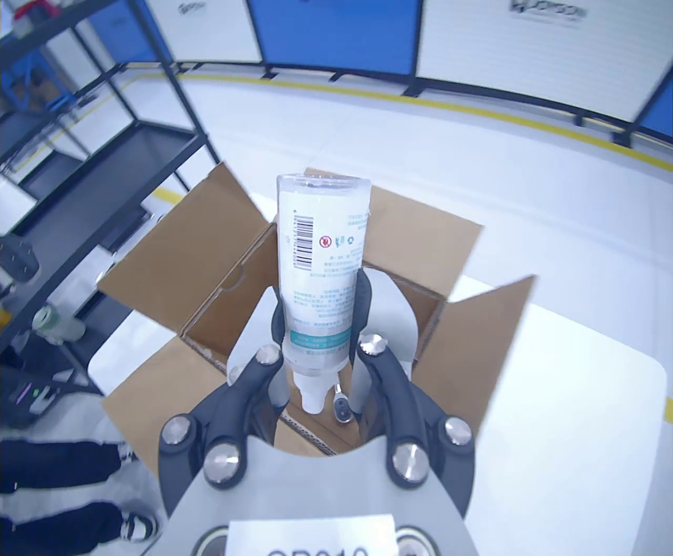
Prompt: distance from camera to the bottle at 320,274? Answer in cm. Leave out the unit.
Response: 11.0

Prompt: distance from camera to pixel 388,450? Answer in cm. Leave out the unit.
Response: 6.5

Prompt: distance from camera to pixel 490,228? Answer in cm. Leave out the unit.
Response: 131.3

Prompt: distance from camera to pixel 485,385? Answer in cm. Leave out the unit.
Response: 19.2

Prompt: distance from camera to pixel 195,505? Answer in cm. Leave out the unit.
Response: 6.1

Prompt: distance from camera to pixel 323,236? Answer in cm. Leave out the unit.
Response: 10.3

